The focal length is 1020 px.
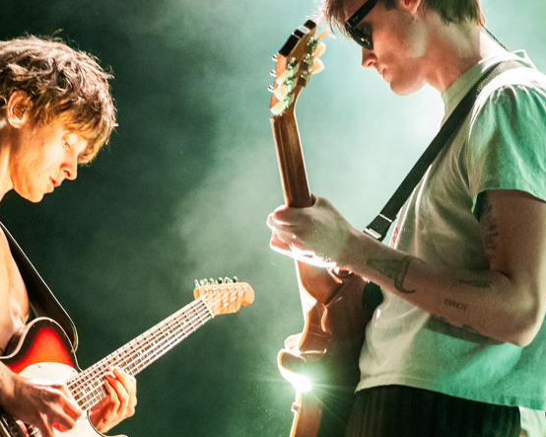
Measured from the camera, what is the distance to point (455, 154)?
6.99 feet

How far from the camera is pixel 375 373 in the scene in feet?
6.72

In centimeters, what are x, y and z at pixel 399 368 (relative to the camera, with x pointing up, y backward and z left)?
(-29, -197, -25)

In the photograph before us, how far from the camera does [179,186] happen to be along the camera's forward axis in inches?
200

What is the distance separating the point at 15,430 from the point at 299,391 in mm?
920

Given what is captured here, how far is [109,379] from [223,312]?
911mm

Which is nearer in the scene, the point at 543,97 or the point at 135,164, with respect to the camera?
the point at 543,97

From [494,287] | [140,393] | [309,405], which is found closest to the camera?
[494,287]

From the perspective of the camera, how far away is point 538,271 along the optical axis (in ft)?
6.28

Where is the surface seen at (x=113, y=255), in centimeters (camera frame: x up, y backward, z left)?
(-18, -486, 76)

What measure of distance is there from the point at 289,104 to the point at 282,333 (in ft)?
8.70

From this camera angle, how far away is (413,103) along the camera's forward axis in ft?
18.8

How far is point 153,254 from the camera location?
4919mm

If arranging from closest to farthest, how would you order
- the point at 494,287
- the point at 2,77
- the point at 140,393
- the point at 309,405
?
the point at 494,287 < the point at 309,405 < the point at 2,77 < the point at 140,393

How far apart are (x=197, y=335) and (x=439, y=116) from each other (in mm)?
1875

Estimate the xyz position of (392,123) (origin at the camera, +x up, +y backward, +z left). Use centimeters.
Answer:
(50, -564, -64)

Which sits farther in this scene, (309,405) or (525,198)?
(309,405)

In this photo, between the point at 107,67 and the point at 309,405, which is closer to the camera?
the point at 309,405

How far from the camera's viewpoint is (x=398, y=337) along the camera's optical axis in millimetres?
2029

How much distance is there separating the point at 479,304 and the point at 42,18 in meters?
3.63

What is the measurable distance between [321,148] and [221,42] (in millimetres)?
760

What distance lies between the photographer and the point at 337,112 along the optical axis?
5548mm

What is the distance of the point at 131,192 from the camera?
4976 millimetres
